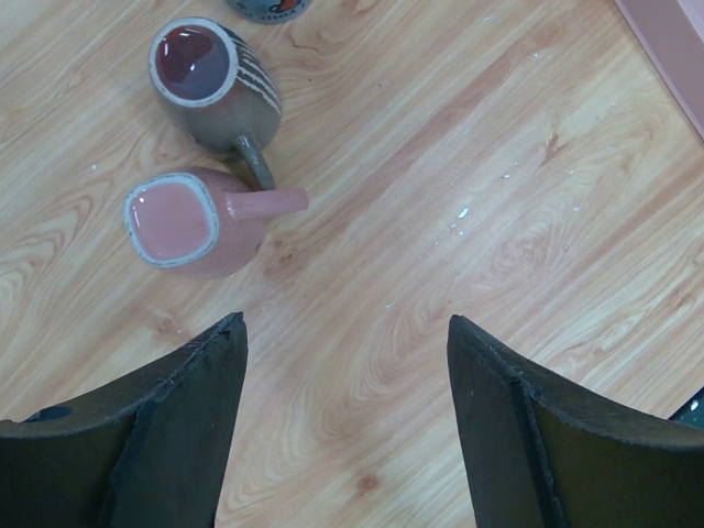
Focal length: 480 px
1. How far left/right must the TCP travel to sit in line with the pink mug at pixel (184, 223)?
77 millimetres left
2. Where does the brown striped mug at pixel (210, 72) sit laterally compared with the fingertips?
65 millimetres left
3. 37 millimetres forward along the gripper axis — would that still leave it short of the pink mug at pixel (184, 223)? Yes or no?
yes
4. Give the along-axis distance from the fingertip plane to the brown striped mug at pixel (210, 72).
131 millimetres
